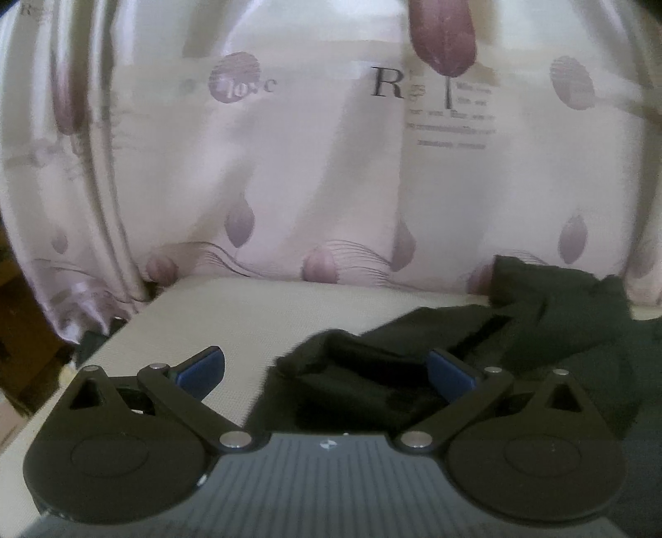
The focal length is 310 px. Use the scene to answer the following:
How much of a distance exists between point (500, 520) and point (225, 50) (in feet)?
1.603

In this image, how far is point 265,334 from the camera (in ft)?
1.225

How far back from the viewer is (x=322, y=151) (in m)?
0.387

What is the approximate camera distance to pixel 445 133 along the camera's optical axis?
28.8 cm

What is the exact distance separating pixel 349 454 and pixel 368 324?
331 mm

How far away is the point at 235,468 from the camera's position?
51mm

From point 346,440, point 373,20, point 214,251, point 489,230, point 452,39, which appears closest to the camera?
point 346,440

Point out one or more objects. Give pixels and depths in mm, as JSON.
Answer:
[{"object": "pale pink curtain", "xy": [315, 166], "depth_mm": 399}, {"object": "beige table", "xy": [232, 315], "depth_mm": 413}]

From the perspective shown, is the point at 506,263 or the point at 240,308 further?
the point at 240,308

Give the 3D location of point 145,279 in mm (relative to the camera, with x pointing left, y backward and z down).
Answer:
(334, -497, -3)

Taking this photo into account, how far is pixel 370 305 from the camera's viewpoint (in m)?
0.423

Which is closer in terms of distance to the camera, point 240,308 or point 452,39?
point 452,39

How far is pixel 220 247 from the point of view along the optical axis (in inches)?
19.40

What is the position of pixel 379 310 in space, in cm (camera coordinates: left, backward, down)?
(-6.9, -41.1, 3.8)

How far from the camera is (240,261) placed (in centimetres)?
50.1

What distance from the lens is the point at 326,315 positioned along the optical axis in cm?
40.6

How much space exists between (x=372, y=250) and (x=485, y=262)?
16.7 centimetres

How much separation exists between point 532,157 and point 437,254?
19.1cm
